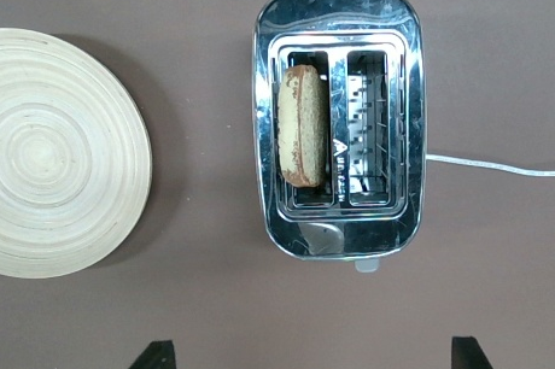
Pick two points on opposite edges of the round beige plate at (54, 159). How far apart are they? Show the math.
Physical size: about 29.3 cm
Opposite edges: (54, 37), (54, 275)
Apparent size = 275 - 37 = 238 px
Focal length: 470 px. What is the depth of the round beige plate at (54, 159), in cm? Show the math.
Distance from the camera = focal length * physical size / apparent size = 470 * 29.3 / 238 = 57.9 cm
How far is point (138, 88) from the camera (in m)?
0.59
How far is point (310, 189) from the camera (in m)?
0.46
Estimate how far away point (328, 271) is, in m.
0.63
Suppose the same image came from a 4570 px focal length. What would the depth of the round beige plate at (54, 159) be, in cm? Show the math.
Distance from the camera = focal length * physical size / apparent size = 4570 * 29.3 / 238 = 562.6 cm
